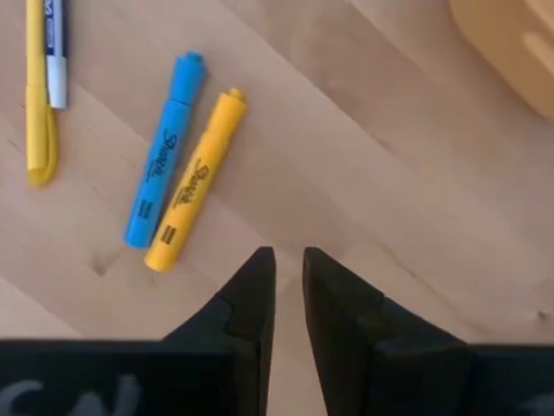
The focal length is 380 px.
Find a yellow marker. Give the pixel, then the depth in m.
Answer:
(195,179), 0.219 m

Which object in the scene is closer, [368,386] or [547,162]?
[368,386]

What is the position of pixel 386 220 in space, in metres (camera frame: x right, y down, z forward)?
(0.069, 0.008, 0.244)

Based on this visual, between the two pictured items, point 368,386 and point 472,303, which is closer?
point 368,386

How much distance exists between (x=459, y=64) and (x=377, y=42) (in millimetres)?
50

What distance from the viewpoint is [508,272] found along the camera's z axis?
252 millimetres

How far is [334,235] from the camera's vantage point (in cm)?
24.5

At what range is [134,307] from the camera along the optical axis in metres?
0.252

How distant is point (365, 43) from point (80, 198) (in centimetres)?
20.1

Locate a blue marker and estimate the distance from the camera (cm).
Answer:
(164, 150), 21.4 cm

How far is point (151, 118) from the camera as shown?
0.226 m

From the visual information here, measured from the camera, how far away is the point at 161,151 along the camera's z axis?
213mm

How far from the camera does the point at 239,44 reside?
8.60 inches

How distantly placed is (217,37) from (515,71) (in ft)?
0.546

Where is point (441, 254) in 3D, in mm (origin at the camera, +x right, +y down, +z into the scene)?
(107, 30, 249)

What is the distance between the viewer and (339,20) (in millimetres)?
217

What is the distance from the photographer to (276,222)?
0.242 m

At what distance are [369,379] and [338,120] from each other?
7.34 inches

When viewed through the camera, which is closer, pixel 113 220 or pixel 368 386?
pixel 368 386
